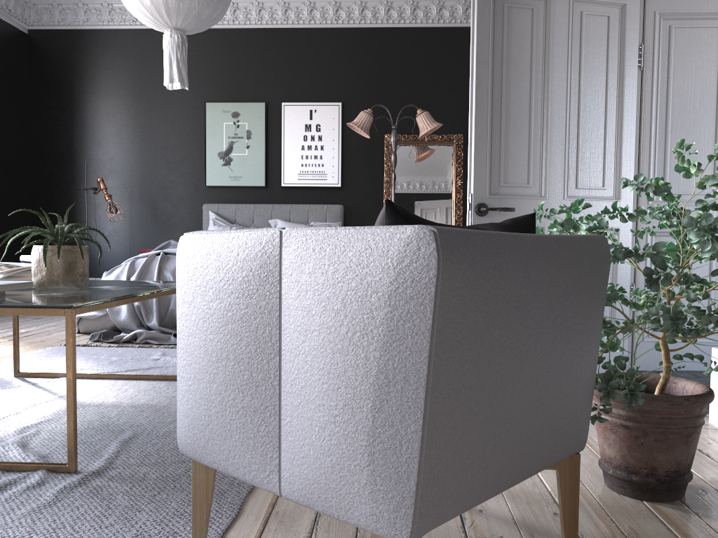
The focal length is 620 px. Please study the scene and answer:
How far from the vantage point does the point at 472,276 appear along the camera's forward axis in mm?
1060

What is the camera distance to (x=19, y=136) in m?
7.87

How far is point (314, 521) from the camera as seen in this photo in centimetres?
174

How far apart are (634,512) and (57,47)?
8592 millimetres

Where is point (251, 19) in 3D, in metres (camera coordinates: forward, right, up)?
(7.81, -1.35, 3.29)

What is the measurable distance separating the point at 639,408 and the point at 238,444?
121cm

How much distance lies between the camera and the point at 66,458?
220 cm

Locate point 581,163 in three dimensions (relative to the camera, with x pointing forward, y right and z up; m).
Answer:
(3.72, 1.33, 0.71)

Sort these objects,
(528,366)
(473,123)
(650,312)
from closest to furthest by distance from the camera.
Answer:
(528,366) → (650,312) → (473,123)

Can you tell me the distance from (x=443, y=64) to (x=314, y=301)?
7.24m

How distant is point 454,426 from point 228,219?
7074 millimetres

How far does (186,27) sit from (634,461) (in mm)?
3850

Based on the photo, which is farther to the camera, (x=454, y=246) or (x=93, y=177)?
(x=93, y=177)

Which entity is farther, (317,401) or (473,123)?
(473,123)

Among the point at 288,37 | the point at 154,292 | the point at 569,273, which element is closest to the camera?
the point at 569,273

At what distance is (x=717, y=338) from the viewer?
385cm

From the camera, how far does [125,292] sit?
260 centimetres

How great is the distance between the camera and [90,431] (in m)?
2.52

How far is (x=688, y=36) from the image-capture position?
12.4 ft

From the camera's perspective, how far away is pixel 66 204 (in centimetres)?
811

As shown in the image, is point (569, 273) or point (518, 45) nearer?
point (569, 273)

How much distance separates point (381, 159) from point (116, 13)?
383 cm

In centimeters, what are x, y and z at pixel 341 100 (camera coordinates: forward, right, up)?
(786, -23, 229)
